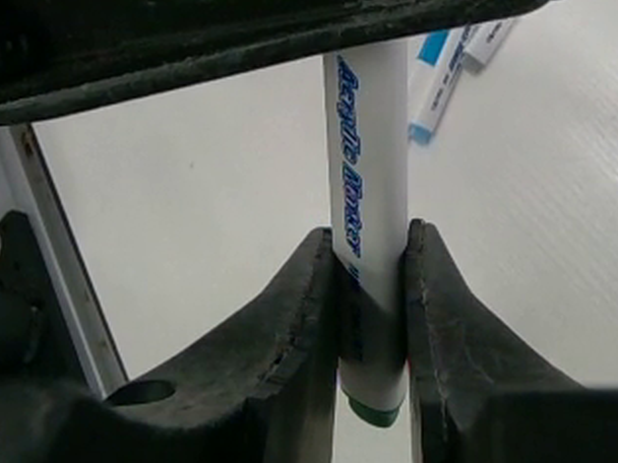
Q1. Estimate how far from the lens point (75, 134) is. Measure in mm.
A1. 589 millimetres

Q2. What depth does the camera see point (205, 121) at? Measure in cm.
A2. 50.3 centimetres

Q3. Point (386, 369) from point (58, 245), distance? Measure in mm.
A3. 467 millimetres

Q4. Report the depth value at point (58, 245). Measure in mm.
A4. 565 millimetres

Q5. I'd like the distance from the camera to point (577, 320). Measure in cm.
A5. 32.3 centimetres

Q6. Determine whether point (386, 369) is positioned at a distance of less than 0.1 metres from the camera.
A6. no

